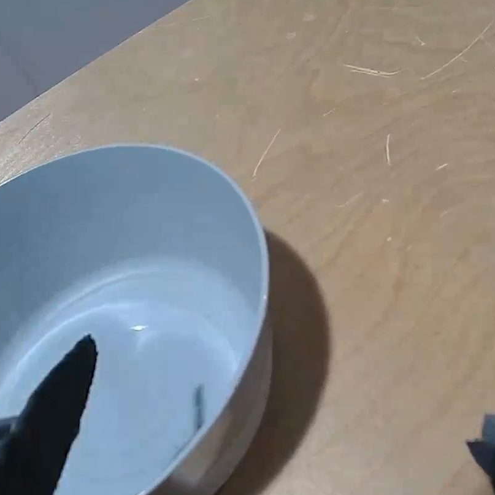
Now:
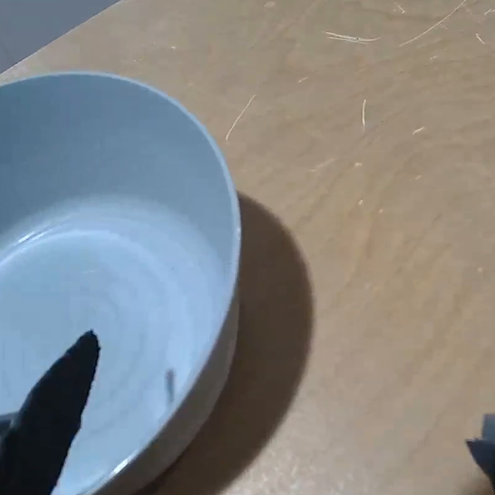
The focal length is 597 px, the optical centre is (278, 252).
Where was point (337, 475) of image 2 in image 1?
out of view
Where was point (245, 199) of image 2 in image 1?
[273, 237]
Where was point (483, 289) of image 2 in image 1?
out of view
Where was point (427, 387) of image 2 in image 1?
[460, 421]
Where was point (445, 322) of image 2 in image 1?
[474, 357]
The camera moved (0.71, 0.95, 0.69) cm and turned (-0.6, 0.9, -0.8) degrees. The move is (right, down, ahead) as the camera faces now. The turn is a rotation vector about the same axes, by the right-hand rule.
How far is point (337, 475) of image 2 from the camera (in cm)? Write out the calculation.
In image 1: out of view, so can't triangulate
Depth ≈ 13.7 cm
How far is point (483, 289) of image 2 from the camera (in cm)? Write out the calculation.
In image 1: out of view, so can't triangulate
Depth ≈ 15.8 cm
